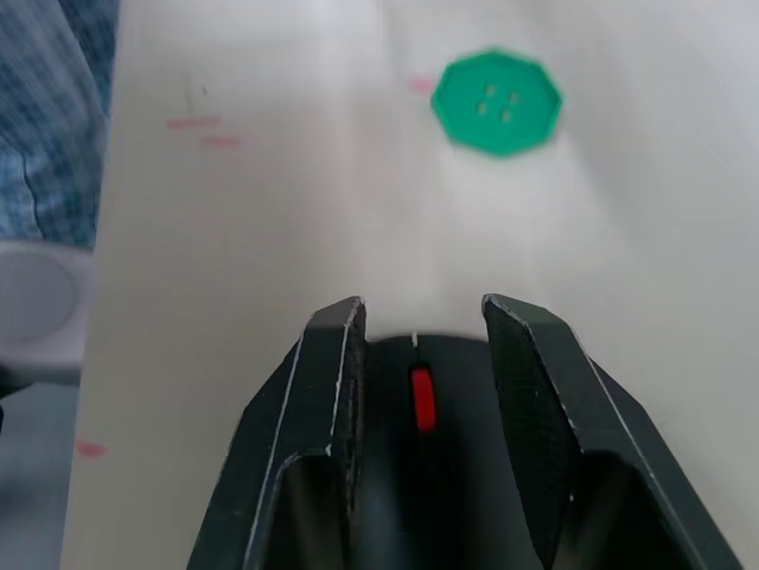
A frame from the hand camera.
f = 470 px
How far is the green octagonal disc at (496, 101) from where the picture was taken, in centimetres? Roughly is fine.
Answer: Roughly 18 centimetres.
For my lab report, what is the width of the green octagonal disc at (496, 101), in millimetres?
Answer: Maybe 47 millimetres.
